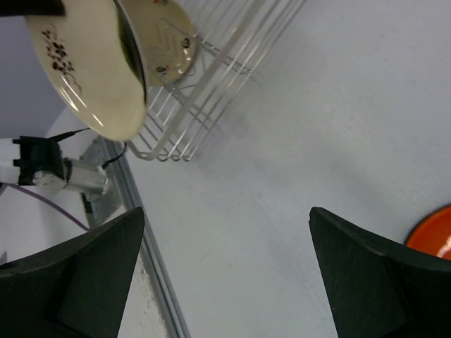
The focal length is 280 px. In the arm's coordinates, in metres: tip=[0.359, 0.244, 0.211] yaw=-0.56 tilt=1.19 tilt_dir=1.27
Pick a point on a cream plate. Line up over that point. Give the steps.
Cream plate: pixel (87, 49)
Spot straight below the gripper: (328, 231)
Offset right in the image ≈ -0.141 m
Offset up in the image ≈ 0.159 m
Image right, in the arm's axes = (cos(yaw), sin(yaw)) = (cos(-0.56), sin(-0.56)) = (0.847, -0.531)
Image up, in the arm's axes = (-sin(yaw), cos(yaw)) = (0.531, 0.847)
Move = offset right × image right + offset up × image up = -0.141 × (0.847, -0.531) + 0.159 × (0.531, 0.847) = (-0.035, 0.210) m
New position = tip + move = (0.359, 0.244) + (-0.035, 0.210) = (0.324, 0.454) m
Length of the move = √((-0.035)² + 0.210²) = 0.213 m
Lined up before the move (within 0.02 m)? 0.213 ≥ 0.02, so no
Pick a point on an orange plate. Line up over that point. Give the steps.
Orange plate: pixel (430, 237)
Spot straight below the gripper: (328, 231)
Offset right in the image ≈ 0.098 m
Offset up in the image ≈ -0.012 m
Image right, in the arm's axes = (cos(yaw), sin(yaw)) = (cos(-0.56), sin(-0.56)) = (0.847, -0.531)
Image up, in the arm's axes = (-sin(yaw), cos(yaw)) = (0.531, 0.847)
Move = offset right × image right + offset up × image up = 0.098 × (0.847, -0.531) + (-0.012) × (0.531, 0.847) = (0.077, -0.062) m
New position = tip + move = (0.359, 0.244) + (0.077, -0.062) = (0.436, 0.182) m
Length of the move = √(0.077² + (-0.062)²) = 0.099 m
Lined up before the move (within 0.02 m)? 0.099 ≥ 0.02, so no
